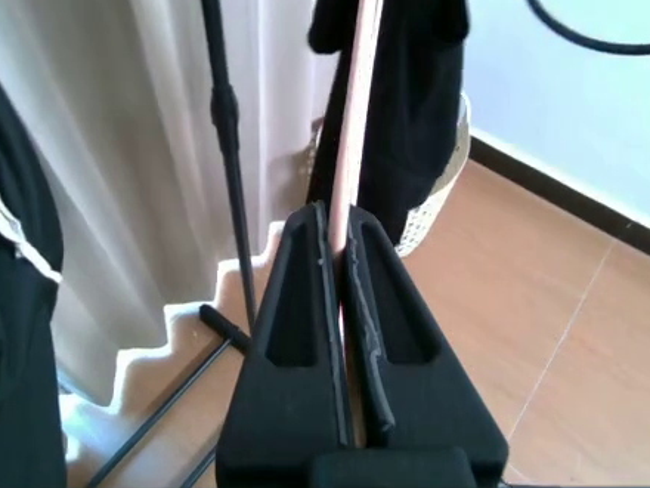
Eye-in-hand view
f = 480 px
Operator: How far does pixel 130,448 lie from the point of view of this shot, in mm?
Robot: The camera is 1087 millimeters from pixel 130,448.
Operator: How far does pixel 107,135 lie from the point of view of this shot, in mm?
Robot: The camera is 758 millimeters from pixel 107,135.
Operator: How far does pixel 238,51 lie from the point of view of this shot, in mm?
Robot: The camera is 847 millimeters from pixel 238,51.
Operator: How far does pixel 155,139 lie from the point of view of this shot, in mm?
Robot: The camera is 788 millimeters from pixel 155,139.
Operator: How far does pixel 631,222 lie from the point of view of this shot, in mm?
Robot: The camera is 1465 millimeters from pixel 631,222.
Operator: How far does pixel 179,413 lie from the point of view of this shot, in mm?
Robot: The camera is 1153 millimeters from pixel 179,413.
